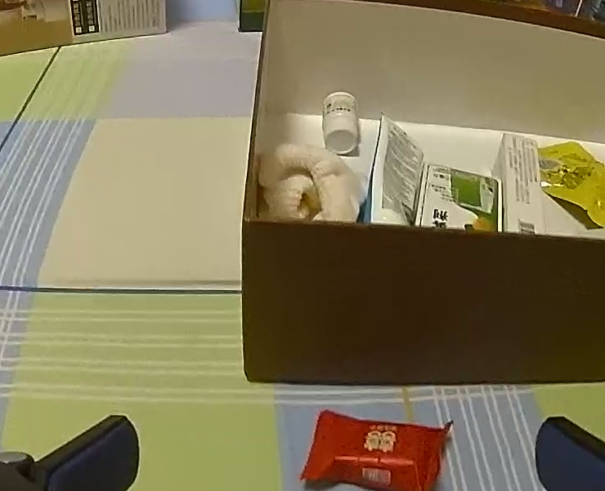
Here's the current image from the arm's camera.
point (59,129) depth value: 46 centimetres.
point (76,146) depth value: 45 centimetres.
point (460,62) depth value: 45 centimetres.
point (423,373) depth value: 32 centimetres.
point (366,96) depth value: 47 centimetres.
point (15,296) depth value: 35 centimetres.
